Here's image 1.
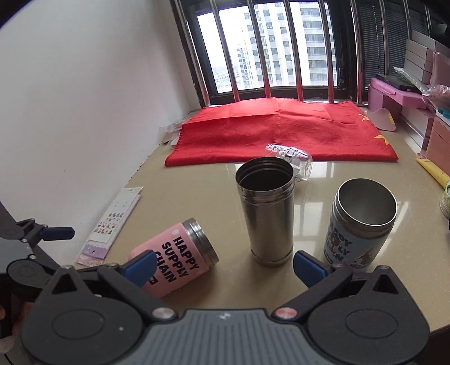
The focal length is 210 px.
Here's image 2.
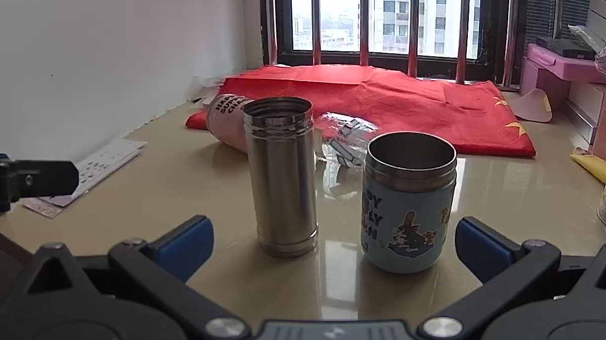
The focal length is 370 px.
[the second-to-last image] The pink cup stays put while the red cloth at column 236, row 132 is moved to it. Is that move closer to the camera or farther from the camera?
Closer.

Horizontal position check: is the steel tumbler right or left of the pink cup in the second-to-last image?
Right.

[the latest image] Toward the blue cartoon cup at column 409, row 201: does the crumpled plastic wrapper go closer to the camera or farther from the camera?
Closer.

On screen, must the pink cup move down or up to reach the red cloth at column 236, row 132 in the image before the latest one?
Up.

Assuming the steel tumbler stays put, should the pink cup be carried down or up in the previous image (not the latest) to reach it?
Up.

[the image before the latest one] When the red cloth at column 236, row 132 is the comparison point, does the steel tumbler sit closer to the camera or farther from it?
Closer.

